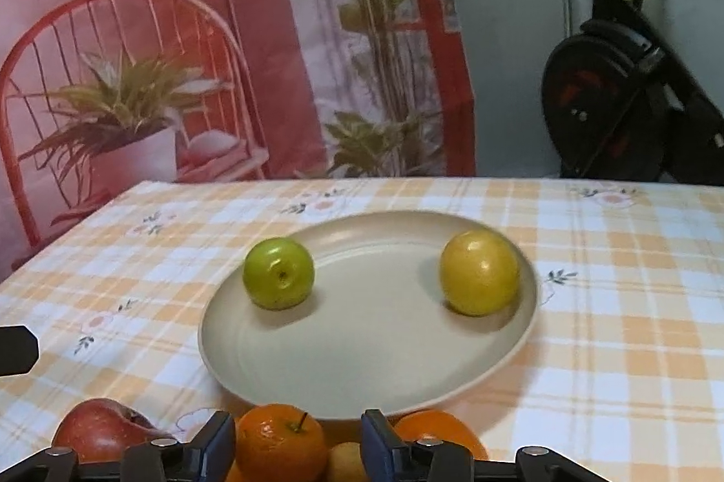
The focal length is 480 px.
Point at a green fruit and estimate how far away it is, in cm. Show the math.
Position in the image: (278, 271)
Opposite edges: (278, 237), (278, 310)
Size in the image = 310 - 237 = 73 px
Actual size ≈ 4.5 cm
Distance from the camera = focal length * actual size / size in the image = 480 * 4.5 / 73 = 29.6 cm
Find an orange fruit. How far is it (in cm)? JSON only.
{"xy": [281, 449], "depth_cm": 13.6}
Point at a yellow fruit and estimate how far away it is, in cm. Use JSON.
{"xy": [479, 271], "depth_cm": 24.2}
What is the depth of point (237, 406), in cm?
25.5
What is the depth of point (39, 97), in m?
0.584
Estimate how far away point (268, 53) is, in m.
0.725
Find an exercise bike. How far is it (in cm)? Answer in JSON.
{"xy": [626, 111], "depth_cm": 93.5}
